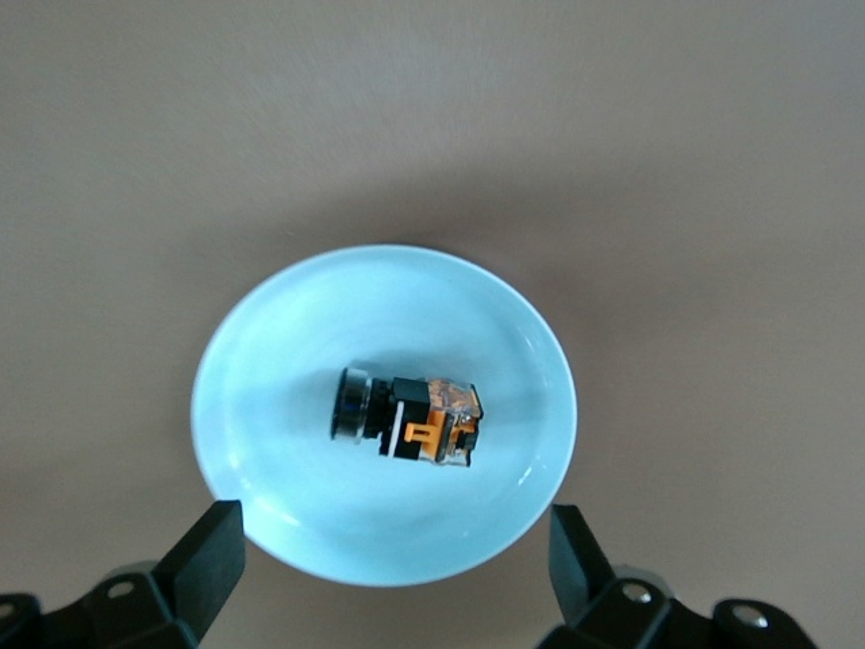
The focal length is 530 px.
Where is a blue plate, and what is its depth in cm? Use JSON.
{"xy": [349, 514], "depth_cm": 29.0}
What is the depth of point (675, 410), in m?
0.28
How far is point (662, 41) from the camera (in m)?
0.23
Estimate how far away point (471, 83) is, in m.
0.23
